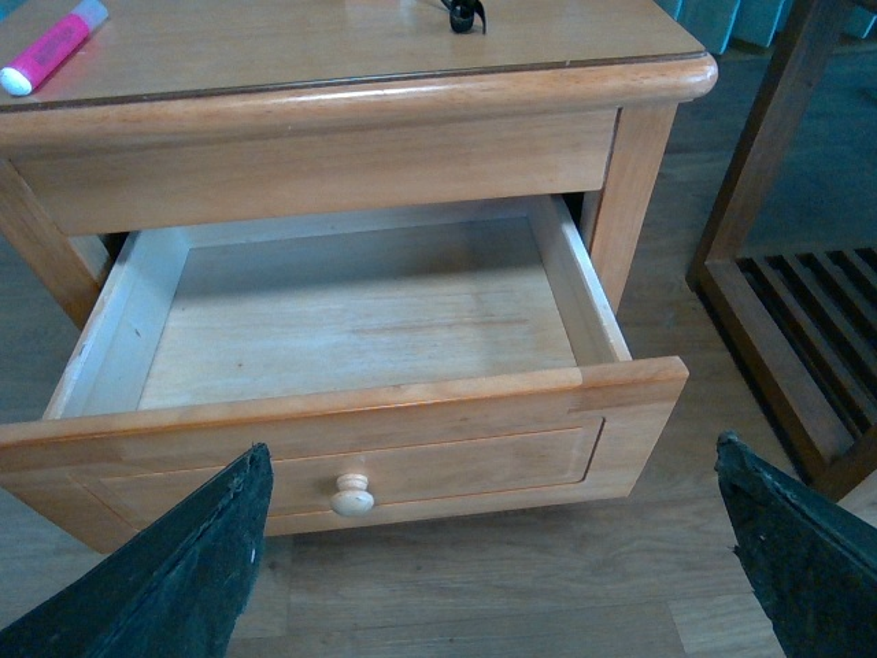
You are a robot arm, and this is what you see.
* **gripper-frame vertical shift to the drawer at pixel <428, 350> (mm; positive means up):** -164
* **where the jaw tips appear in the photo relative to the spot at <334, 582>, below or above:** above
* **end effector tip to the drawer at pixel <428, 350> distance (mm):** 346
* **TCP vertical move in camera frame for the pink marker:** up
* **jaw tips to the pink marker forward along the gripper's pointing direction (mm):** 291
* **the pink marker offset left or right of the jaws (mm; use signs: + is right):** -246
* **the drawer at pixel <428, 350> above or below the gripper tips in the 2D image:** above
